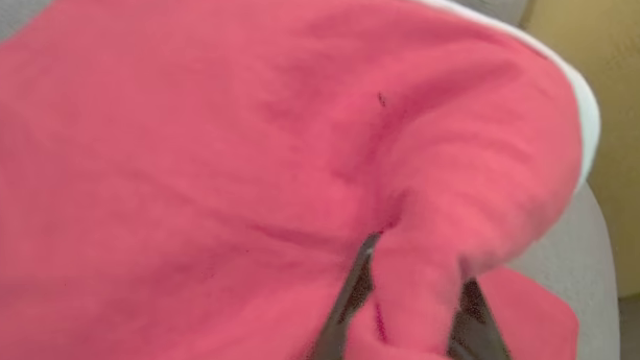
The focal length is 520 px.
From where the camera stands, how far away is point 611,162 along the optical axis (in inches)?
15.74

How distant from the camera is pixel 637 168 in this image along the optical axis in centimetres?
39.1

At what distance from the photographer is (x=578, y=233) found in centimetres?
31.0

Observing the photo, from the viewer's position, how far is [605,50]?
36.6 centimetres

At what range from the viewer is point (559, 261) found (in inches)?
11.14
